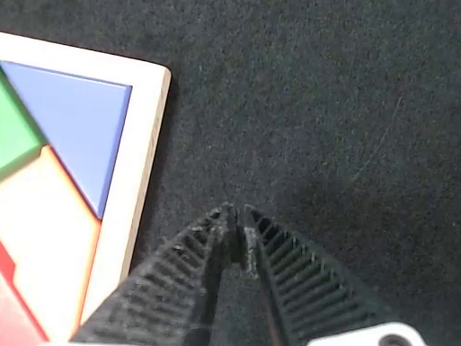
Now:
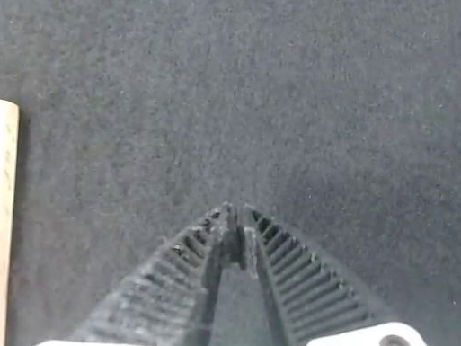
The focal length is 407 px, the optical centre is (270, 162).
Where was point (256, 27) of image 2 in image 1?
[430, 41]
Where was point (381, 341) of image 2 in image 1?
on the gripper
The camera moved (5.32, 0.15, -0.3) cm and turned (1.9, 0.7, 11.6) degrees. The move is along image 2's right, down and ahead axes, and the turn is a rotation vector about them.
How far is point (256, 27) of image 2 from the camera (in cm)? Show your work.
Match in image 1: (430, 41)
Lens distortion: small
Without the rotation = (430, 41) rotated by (-1.9, -0.7, -11.6) degrees = (397, 27)
Parallax in x = 397 − 256 = 141 px
Pixels from centre = 397 − 270 = 127 px
Depth = (focal length × move right − pixels from centre × move ahead) ÷ parallax = (407 × 5.32 − 127 × (-0.3)) ÷ 141 = (2165.24 − (-38.1)) ÷ 141 = 2203.34 ÷ 141 = 15.6 cm
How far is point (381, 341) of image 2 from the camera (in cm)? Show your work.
Match in image 1: it moves with the camera, so can't triangulate
Depth ≈ 7.7 cm
